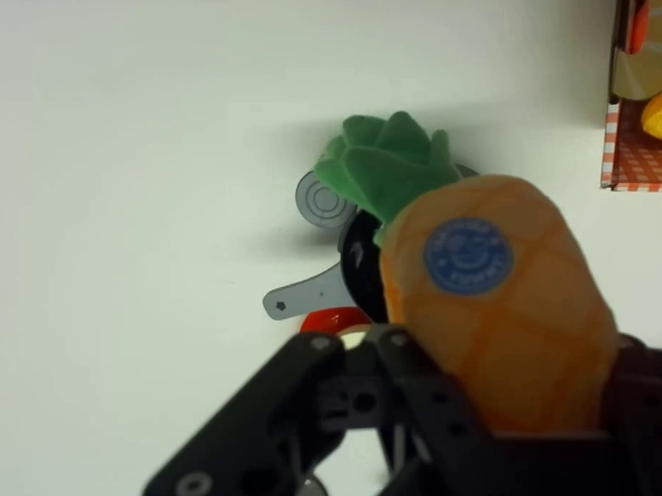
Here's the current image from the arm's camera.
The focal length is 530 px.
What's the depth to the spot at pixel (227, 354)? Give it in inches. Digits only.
20.0
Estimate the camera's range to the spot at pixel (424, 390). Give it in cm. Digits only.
9.9
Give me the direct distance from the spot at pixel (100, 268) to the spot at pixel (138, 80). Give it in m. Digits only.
0.176
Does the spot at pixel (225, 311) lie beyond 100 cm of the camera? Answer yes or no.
no
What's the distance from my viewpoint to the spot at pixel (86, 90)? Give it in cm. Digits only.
43.0
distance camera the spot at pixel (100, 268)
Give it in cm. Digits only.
49.3
